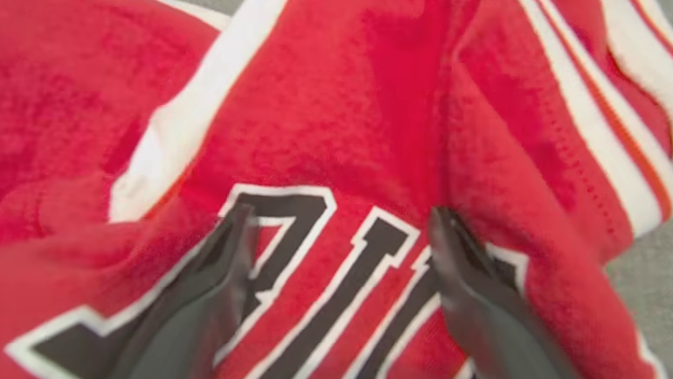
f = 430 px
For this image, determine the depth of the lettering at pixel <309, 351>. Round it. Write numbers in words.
Nine centimetres
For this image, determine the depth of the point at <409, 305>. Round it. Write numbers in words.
Ten centimetres
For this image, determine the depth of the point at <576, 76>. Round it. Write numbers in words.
Ten centimetres
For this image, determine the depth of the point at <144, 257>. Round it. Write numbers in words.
Nine centimetres
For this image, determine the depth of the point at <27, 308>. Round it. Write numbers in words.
Seven centimetres
